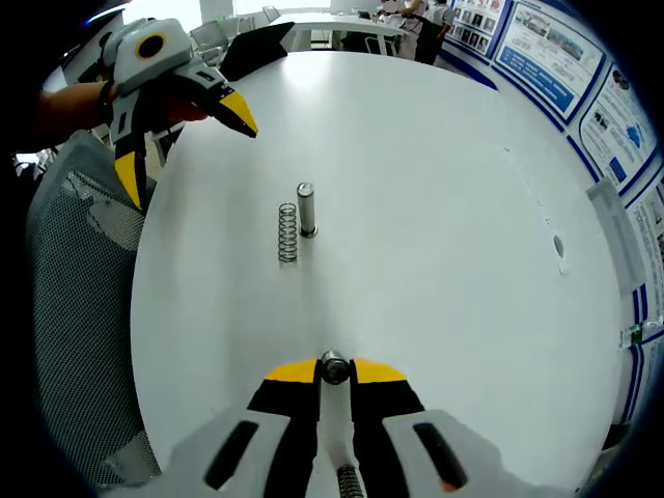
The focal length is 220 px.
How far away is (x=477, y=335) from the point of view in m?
0.16

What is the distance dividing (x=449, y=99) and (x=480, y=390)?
534mm

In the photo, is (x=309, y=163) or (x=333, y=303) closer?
(x=333, y=303)

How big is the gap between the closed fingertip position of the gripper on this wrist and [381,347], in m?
0.04

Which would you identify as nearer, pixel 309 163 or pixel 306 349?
pixel 306 349

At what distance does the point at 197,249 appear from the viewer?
0.570 feet

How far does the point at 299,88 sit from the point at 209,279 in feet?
1.14

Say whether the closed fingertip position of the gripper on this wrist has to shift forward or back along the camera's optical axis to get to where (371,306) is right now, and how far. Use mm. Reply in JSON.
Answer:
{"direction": "forward", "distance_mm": 41}

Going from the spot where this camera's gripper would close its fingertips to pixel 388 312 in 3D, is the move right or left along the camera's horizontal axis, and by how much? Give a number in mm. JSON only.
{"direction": "right", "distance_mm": 37}

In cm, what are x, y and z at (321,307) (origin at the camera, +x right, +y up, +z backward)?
(-1.1, -3.9, -16.4)

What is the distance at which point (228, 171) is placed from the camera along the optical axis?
211 millimetres

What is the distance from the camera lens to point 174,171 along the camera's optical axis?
0.695 ft

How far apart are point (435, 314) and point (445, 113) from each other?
367 mm

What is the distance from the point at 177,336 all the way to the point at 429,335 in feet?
0.69

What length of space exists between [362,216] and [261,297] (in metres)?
0.11

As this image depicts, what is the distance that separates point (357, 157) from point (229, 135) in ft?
0.58

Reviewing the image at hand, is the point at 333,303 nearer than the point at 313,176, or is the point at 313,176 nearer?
the point at 333,303

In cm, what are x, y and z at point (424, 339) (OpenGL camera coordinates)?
(7.2, -6.7, -15.8)

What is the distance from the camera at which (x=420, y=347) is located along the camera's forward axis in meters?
0.16

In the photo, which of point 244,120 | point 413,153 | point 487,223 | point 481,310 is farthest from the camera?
point 413,153

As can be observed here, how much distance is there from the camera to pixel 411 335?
159 millimetres

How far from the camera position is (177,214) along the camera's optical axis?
187mm

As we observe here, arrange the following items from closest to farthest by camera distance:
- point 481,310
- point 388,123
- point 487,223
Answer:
point 481,310, point 487,223, point 388,123

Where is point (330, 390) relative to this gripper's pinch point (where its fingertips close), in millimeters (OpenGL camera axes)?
(-8, -37, -14)

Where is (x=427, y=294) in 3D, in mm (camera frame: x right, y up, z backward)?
(78, -32, -173)

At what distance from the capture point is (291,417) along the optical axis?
54mm

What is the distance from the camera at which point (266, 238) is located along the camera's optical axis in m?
0.18
